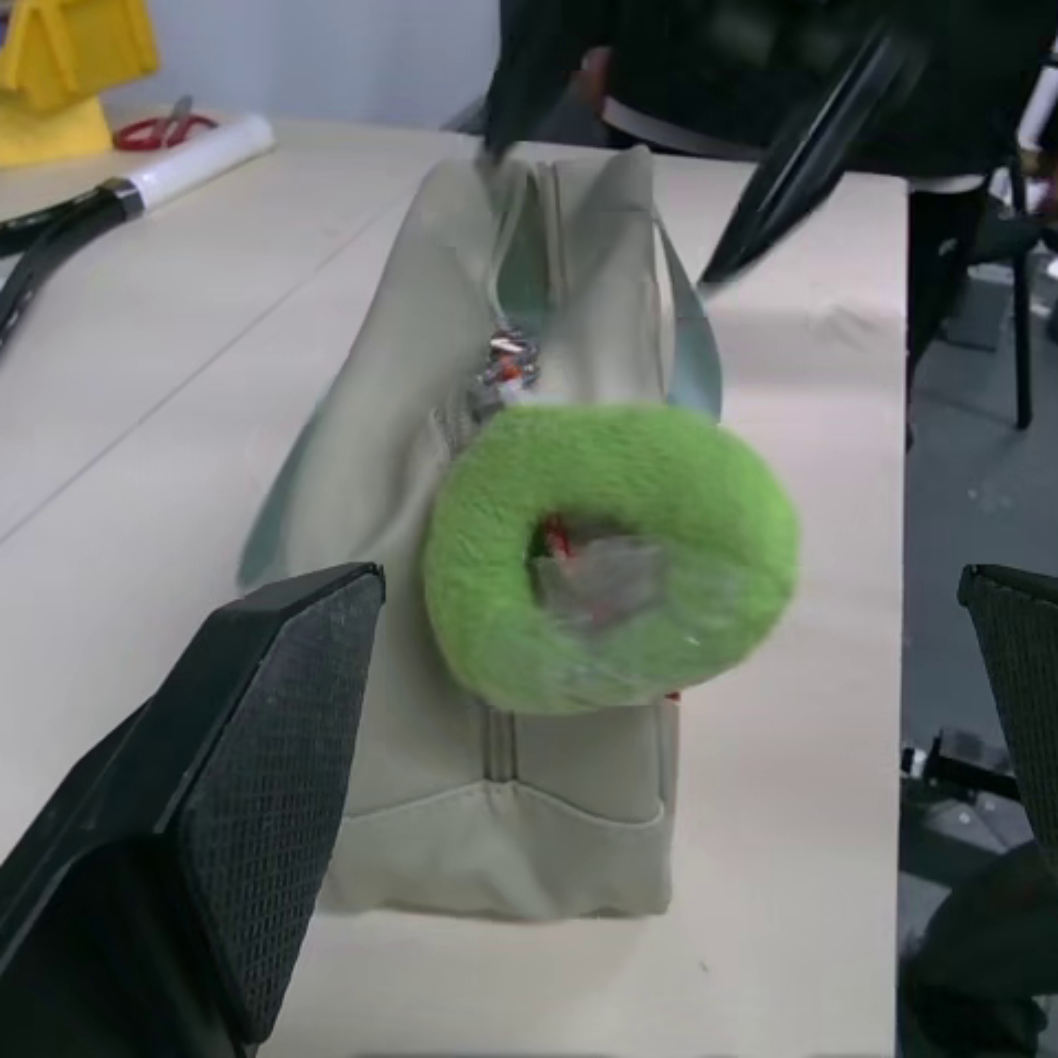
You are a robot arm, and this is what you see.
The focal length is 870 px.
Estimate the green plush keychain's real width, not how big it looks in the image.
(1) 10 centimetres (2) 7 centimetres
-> (2)
